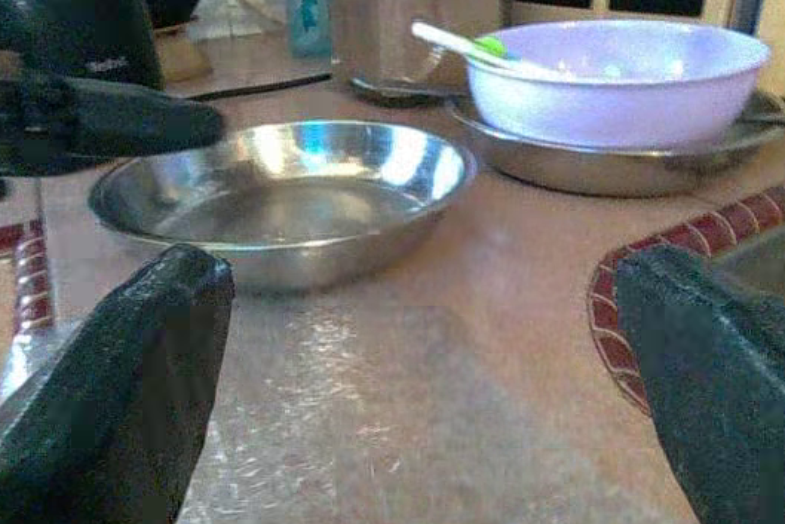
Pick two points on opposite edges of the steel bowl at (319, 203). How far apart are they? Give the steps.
Physical size: about 13.3 cm
Edges: (109, 228), (463, 187)
Apparent size = sqrt((463 - 109)^2 + (228 - 187)^2) = 356 px
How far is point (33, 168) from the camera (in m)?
0.209
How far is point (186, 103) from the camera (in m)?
0.246
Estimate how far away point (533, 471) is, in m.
0.149
